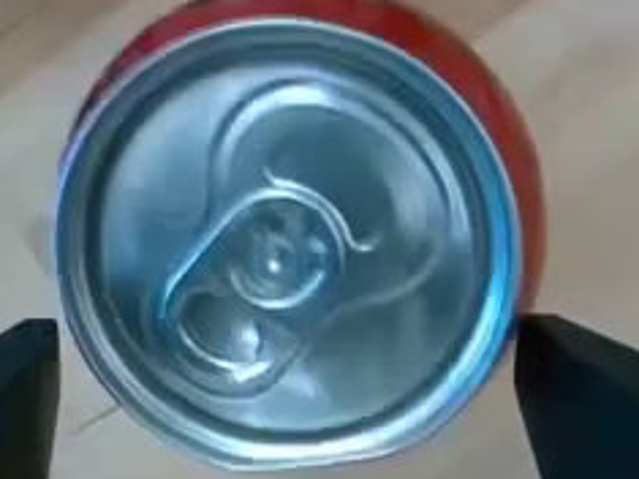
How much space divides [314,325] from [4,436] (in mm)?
41

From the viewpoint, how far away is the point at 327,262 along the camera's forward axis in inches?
4.26

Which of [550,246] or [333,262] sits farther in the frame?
[550,246]

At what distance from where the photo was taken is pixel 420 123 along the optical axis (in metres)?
0.104

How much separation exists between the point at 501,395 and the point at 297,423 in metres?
0.131

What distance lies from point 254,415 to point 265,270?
0.019 m

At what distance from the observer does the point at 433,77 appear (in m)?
0.102

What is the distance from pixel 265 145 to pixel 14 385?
0.133 feet

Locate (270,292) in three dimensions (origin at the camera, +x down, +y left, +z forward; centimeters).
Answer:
(0.6, 0.6, 10.9)

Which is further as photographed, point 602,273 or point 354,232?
point 602,273

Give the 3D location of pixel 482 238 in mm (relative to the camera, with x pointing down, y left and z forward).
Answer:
(0, -19, 107)

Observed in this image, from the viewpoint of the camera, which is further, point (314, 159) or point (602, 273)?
point (602, 273)

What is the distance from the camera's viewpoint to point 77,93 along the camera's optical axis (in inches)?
8.66

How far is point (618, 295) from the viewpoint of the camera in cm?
22.7

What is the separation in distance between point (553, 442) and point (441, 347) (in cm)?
1.7

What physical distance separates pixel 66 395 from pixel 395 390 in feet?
0.493

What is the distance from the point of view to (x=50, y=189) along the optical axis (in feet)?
0.740

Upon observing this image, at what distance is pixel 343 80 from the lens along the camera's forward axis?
4.07 inches

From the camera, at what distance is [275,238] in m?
0.107

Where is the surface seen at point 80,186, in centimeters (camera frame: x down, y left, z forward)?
(-0.7, 3.0, 10.8)

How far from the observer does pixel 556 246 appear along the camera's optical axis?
22.5cm
